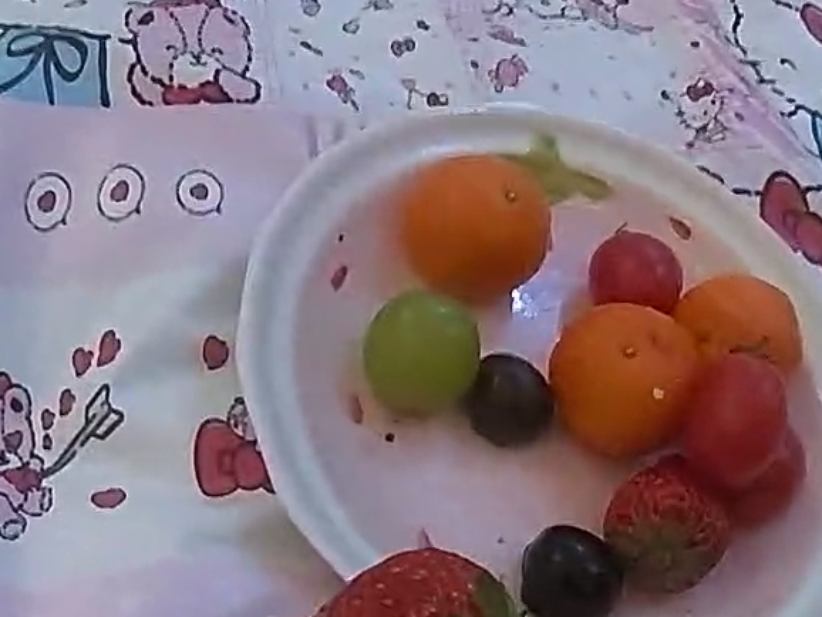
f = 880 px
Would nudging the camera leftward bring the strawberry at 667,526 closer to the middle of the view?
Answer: no
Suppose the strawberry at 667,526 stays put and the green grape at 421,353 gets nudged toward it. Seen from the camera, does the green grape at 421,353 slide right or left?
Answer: right
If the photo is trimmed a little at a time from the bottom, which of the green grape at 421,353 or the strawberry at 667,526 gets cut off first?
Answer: the strawberry
